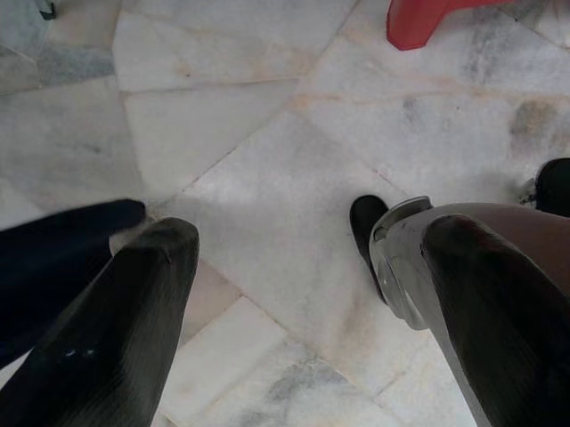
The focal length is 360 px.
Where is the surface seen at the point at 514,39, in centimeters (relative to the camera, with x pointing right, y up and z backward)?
(35.4, 27.5, -57.3)

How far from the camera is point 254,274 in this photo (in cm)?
64.3

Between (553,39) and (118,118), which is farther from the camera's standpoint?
(118,118)

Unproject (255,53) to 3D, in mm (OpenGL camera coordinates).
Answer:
(-61, 274, -622)

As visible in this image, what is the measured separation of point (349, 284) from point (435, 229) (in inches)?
21.16

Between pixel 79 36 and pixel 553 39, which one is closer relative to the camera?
pixel 553 39

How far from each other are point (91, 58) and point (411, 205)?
638 mm

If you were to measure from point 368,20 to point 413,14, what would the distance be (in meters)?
0.109

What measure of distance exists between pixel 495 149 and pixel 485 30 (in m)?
0.191

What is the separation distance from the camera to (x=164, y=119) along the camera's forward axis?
0.650 meters

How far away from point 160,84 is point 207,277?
35.8 centimetres

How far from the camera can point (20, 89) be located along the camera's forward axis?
68.8 centimetres

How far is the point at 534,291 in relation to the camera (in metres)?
0.064

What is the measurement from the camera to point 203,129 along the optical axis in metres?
0.641

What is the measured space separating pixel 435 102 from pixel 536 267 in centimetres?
58.3

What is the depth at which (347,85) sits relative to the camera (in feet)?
1.986

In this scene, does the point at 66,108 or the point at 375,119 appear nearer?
the point at 375,119

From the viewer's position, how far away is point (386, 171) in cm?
60.6

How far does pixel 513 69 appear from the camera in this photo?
0.575 metres

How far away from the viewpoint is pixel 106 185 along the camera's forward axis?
0.674 meters

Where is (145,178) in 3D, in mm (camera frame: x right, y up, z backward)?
(-266, 63, -662)
